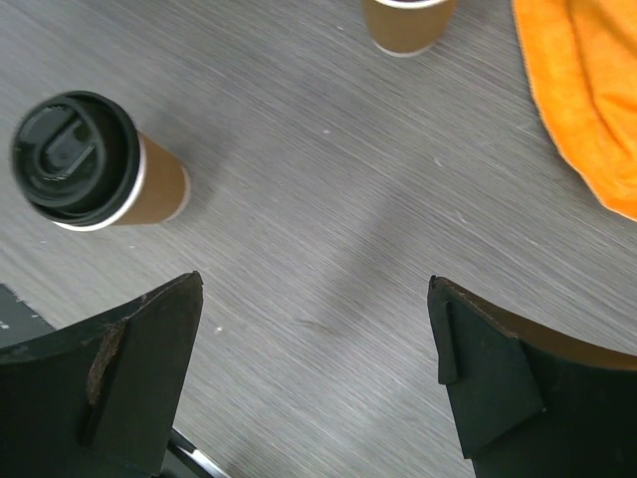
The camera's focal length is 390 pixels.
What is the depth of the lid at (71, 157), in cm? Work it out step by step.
True size ≈ 7.5 cm
Edges: (60, 96), (83, 215)
Size in the image = √((83 - 60)² + (215 - 96)²) = 121 px
Distance = focal length · true size / size in the image = 390 · 7.5 / 121 = 24.2 cm
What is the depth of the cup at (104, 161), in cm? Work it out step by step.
True size ≈ 8.1 cm
Edges: (51, 220), (135, 128)
Size in the image = √((135 - 51)² + (220 - 128)²) = 125 px
Distance = focal length · true size / size in the image = 390 · 8.1 / 125 = 25.3 cm
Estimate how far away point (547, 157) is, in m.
0.305
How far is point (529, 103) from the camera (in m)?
0.309
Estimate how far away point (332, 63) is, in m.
0.334
